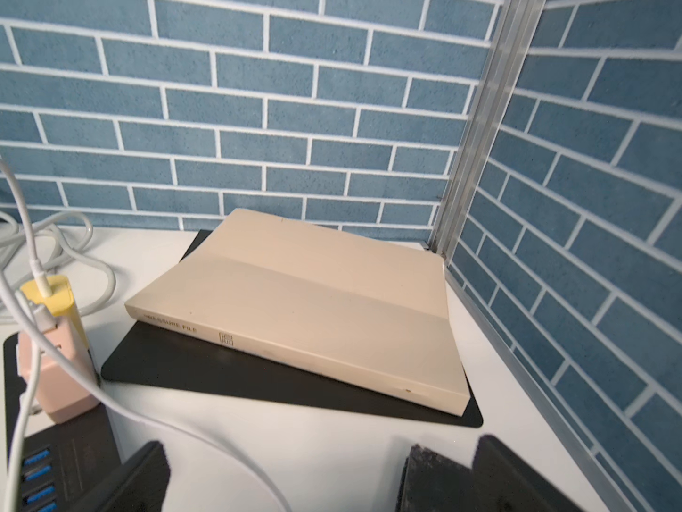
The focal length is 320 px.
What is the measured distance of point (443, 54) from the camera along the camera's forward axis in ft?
1.434

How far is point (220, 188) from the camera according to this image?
1.524 feet

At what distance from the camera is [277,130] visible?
17.29 inches

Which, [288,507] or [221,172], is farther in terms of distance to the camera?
[221,172]

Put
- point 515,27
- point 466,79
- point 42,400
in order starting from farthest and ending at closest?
point 466,79 > point 515,27 > point 42,400

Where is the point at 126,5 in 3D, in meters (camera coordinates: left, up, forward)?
(0.243, 0.262, 0.346)

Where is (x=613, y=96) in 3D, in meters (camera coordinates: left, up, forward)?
(-0.253, 0.139, 0.329)

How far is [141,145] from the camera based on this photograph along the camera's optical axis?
419mm

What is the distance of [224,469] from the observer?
0.200m

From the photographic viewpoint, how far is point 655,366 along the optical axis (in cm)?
28.0

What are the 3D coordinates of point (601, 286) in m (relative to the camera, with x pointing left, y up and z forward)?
(-0.246, -0.028, 0.327)

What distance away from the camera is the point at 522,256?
419 mm

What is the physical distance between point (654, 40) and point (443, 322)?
28.6cm

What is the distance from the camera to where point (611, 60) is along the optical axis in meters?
0.334

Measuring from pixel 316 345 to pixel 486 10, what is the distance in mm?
433

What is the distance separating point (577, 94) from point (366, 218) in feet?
0.937

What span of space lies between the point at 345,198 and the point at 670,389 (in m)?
0.392

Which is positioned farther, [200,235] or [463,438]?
[200,235]

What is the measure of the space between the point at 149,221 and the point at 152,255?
0.118 meters

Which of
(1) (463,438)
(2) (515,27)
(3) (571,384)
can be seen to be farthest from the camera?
(2) (515,27)

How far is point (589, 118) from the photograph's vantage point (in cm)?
34.9

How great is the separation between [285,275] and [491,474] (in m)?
0.295

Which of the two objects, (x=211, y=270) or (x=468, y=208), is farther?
(x=468, y=208)
